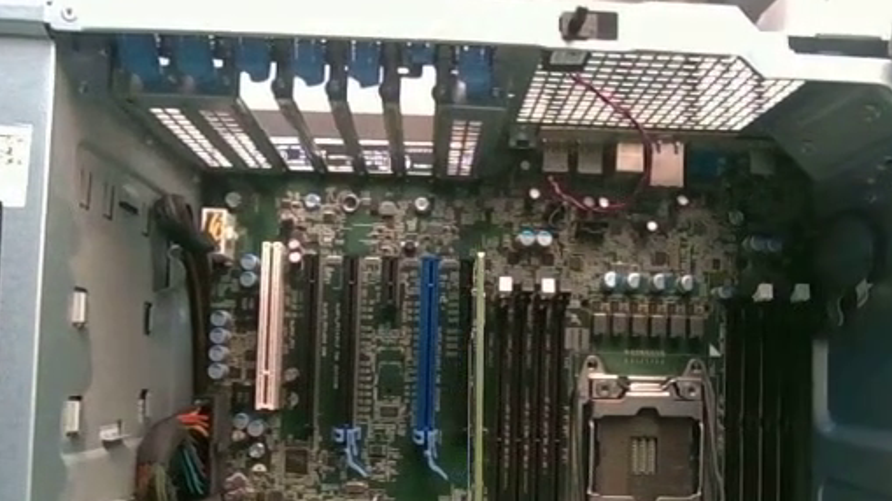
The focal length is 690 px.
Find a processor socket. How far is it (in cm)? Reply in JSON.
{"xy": [645, 449], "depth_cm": 36.6}
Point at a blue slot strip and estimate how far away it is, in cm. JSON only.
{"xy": [423, 431], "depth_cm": 35.4}
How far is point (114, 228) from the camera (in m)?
0.27
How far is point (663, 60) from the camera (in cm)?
26.3
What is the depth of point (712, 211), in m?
0.38
